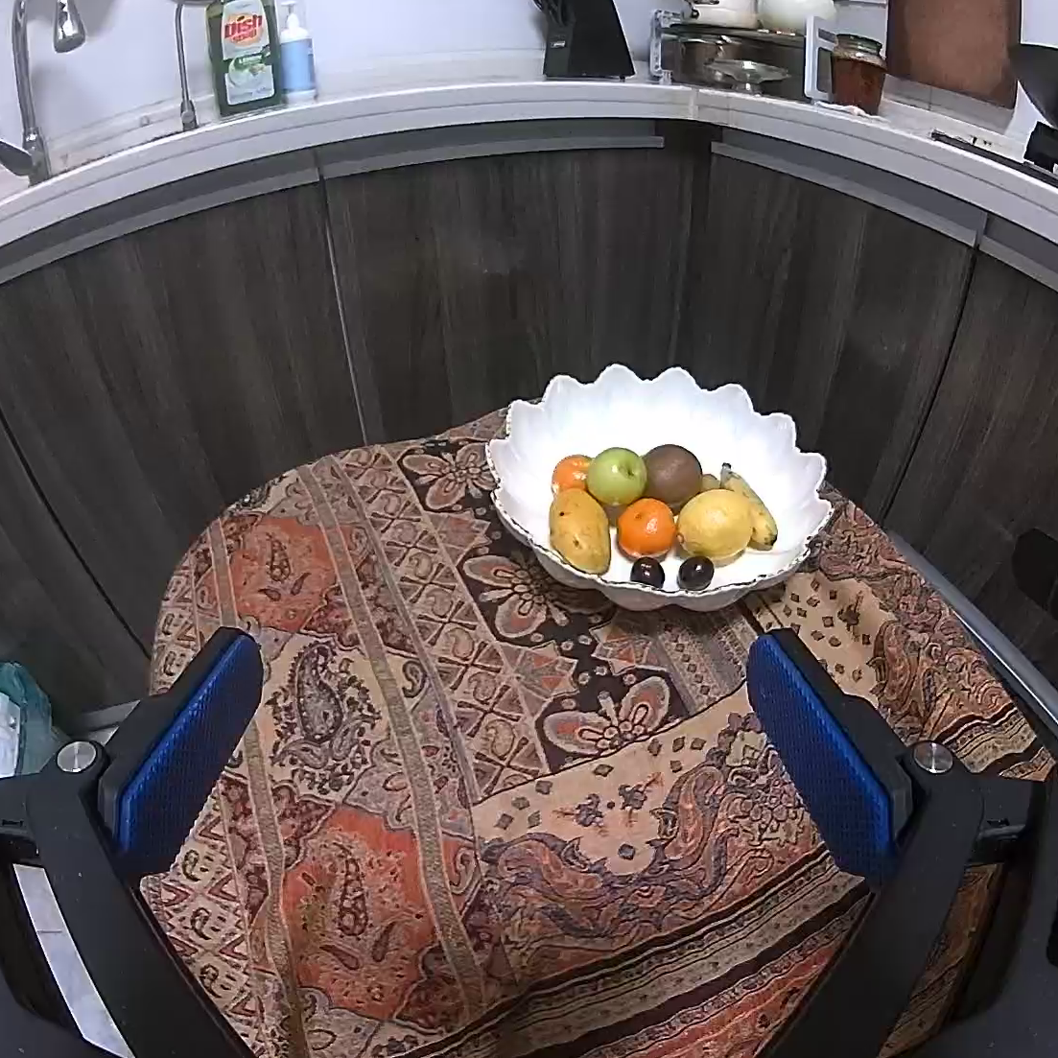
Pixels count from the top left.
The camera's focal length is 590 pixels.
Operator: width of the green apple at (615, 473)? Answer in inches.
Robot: around 1.9 inches
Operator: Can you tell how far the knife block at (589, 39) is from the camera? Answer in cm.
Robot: around 89.1 centimetres
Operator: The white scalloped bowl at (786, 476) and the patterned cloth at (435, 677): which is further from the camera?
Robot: the white scalloped bowl
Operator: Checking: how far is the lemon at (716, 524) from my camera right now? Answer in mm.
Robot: around 425 millimetres
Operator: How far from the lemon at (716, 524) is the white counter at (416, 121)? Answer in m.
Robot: around 0.437 metres
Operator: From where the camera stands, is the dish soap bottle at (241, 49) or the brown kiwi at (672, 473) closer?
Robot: the brown kiwi
